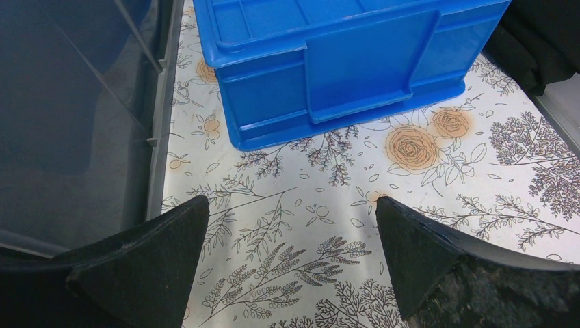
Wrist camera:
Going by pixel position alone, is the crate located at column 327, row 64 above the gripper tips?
Yes.
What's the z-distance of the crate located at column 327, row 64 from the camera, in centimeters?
18.2 cm.
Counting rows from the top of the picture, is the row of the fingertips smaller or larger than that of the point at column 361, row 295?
Smaller.
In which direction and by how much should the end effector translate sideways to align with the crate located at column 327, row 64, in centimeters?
Right 2.2 cm.
